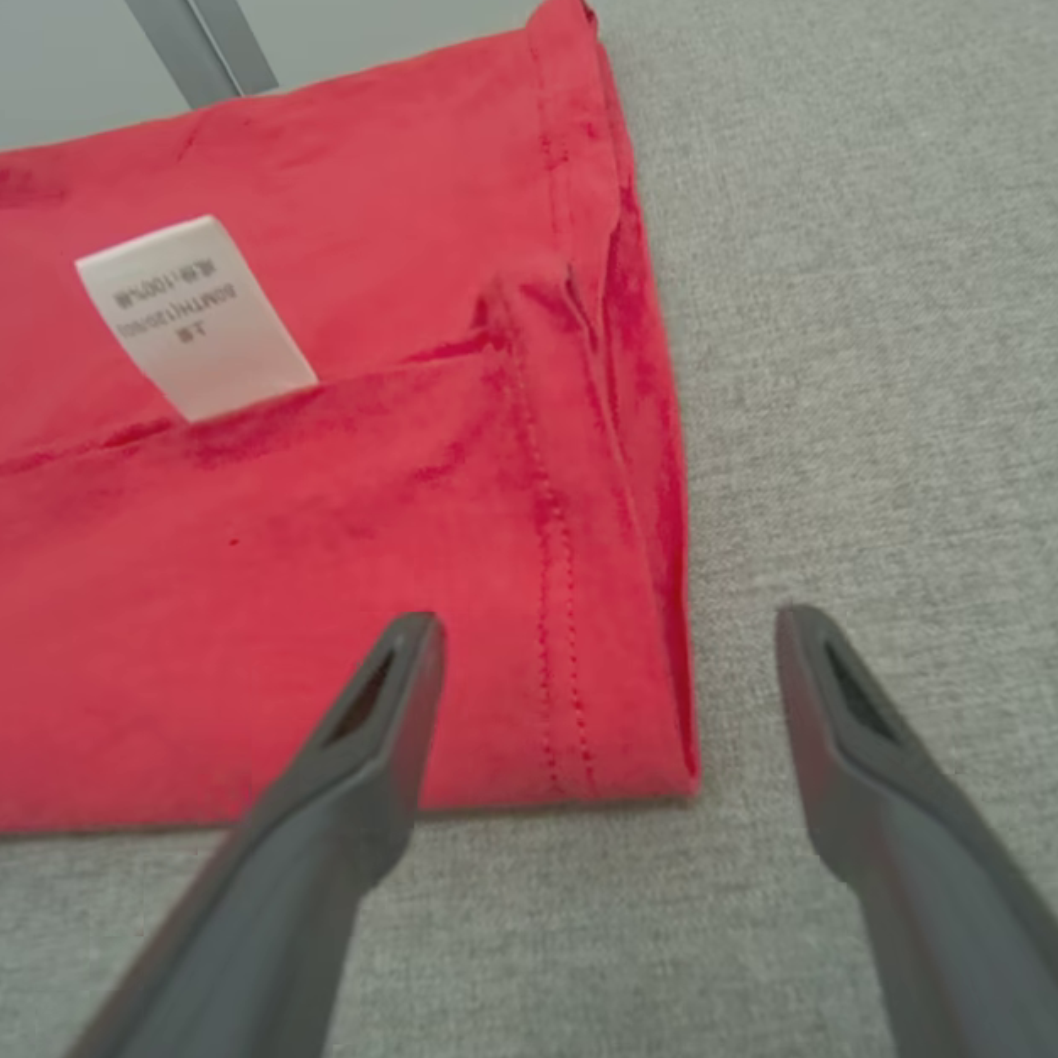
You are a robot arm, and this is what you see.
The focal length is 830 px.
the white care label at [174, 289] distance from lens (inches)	5
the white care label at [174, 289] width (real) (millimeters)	26
